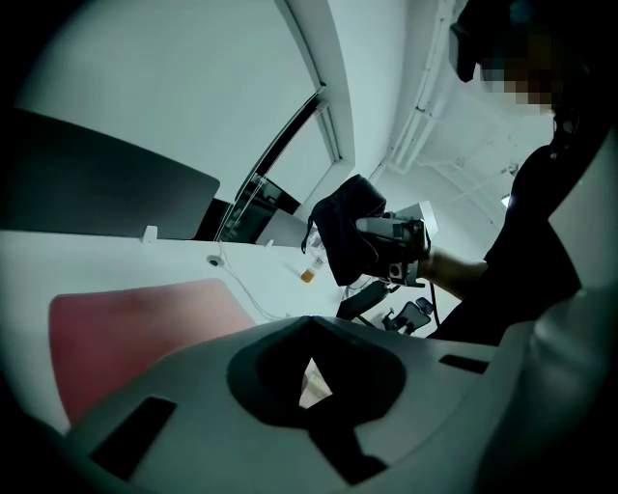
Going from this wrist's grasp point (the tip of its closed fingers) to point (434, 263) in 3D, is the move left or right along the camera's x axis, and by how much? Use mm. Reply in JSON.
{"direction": "right", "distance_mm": 222}

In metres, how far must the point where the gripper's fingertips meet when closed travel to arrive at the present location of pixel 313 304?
0.588

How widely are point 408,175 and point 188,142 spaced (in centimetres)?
297.3

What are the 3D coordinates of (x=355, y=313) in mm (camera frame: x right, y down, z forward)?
(255, 361, 743)

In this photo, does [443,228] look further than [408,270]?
Yes

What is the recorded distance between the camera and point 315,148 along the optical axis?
97.7 cm

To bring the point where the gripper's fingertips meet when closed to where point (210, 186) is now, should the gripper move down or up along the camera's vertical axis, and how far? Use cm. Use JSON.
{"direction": "up", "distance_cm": 24.1}

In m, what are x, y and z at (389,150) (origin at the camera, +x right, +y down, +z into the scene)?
(1.308, -1.579, 1.948)

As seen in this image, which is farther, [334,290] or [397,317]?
[397,317]

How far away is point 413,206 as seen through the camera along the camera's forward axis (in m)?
0.217

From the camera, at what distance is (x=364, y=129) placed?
940mm

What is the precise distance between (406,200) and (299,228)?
2169mm

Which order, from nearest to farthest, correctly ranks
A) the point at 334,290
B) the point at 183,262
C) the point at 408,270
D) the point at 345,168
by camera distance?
the point at 408,270, the point at 183,262, the point at 334,290, the point at 345,168

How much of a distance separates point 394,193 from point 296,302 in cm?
253.0

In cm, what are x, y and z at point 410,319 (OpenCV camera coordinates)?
(149.0, 106.4, 176.2)

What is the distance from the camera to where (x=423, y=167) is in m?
2.058

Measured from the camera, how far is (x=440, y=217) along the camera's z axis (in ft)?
6.672

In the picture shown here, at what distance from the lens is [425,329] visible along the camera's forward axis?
1.858 metres

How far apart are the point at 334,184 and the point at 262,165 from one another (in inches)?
31.59

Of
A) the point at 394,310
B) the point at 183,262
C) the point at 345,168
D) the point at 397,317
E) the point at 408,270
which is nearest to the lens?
the point at 408,270

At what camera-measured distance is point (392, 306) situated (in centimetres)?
216.0

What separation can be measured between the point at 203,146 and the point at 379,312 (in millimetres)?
2821

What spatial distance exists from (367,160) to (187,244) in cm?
184.0

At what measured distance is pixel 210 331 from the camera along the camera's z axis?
260 millimetres

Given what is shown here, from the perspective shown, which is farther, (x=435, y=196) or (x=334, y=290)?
(x=435, y=196)

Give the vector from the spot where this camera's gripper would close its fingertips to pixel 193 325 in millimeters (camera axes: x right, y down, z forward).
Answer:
(-257, 115, 133)

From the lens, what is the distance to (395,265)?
222 millimetres
